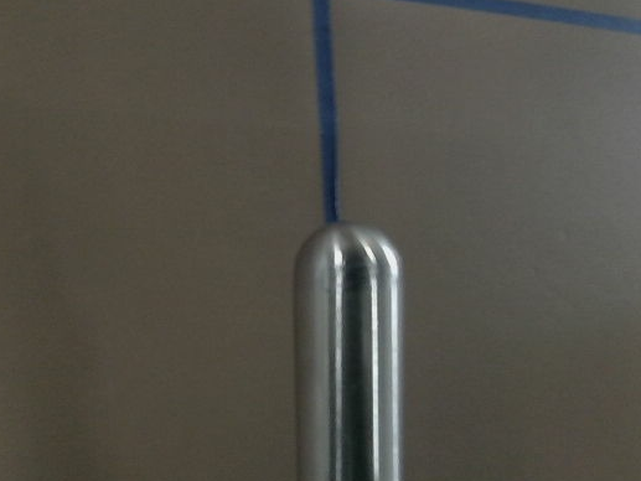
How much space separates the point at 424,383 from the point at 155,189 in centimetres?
16.7

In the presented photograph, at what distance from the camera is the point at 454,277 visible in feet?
1.026

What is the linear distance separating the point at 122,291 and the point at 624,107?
1.041 feet

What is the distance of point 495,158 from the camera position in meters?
0.330

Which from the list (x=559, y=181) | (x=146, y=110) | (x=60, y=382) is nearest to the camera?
(x=60, y=382)

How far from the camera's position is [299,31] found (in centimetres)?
29.8

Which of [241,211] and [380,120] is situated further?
[380,120]

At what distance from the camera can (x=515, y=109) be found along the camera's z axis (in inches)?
13.29

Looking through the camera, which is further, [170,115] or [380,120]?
[380,120]

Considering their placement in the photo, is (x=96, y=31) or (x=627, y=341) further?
(x=627, y=341)

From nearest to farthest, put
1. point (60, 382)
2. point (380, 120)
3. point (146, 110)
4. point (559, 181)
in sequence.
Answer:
point (60, 382)
point (146, 110)
point (380, 120)
point (559, 181)

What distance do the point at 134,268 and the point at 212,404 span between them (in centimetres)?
7.3

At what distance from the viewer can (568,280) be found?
1.109ft

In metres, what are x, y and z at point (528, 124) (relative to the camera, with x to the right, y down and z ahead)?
(0.121, -0.067, 0.340)

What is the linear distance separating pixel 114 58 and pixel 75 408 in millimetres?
160

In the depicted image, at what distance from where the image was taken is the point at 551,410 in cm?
32.6

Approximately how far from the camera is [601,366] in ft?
1.115

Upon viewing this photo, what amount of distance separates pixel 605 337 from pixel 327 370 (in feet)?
0.801

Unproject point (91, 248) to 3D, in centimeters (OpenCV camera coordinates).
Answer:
(-10.3, 0.4, 25.6)

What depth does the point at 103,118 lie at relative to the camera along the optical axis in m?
0.264

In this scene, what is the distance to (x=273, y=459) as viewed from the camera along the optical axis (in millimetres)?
272

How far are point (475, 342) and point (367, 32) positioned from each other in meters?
0.176

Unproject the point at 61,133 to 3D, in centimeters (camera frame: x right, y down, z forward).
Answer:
(-11.6, -4.8, 25.7)
